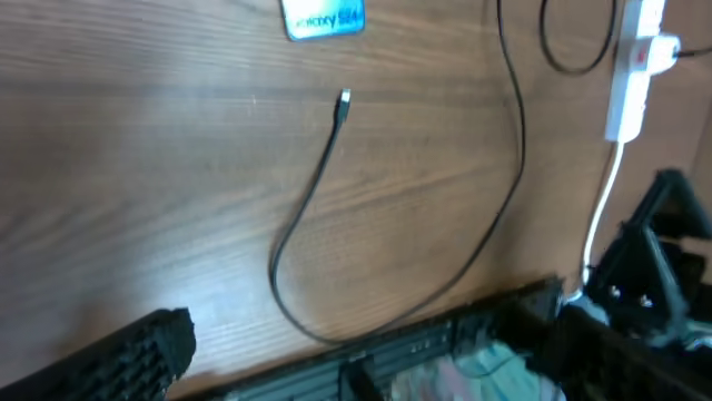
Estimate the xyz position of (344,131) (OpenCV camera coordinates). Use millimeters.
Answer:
(-13, -69, 361)

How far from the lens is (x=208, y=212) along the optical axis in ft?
1.054

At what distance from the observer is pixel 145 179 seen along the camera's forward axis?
29.1 cm

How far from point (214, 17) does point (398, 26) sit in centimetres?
17.4

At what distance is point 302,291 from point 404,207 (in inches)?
5.88

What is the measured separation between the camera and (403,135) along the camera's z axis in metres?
0.395

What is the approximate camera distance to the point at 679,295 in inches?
11.06

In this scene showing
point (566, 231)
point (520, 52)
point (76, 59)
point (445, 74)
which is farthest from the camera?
point (566, 231)

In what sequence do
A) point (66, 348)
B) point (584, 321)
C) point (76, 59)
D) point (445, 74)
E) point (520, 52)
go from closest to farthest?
point (584, 321) → point (76, 59) → point (66, 348) → point (445, 74) → point (520, 52)

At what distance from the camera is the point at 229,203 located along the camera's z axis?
32.7 cm

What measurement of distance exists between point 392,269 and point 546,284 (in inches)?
12.48

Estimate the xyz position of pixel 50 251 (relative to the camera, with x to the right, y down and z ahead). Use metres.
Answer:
(-0.235, 0.038, 0.274)

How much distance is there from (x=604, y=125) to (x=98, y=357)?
2.255ft

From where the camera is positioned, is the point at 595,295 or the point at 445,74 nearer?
the point at 595,295

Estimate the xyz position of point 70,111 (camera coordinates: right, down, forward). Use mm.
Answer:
(-206, -64, 257)

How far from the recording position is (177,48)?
277 mm

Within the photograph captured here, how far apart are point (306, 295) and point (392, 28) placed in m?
0.290

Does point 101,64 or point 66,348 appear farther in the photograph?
point 66,348

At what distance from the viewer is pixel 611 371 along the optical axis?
0.075 m

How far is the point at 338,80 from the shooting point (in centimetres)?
34.4

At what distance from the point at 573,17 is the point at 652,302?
0.377m

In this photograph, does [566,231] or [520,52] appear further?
[566,231]

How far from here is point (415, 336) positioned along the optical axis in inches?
18.42
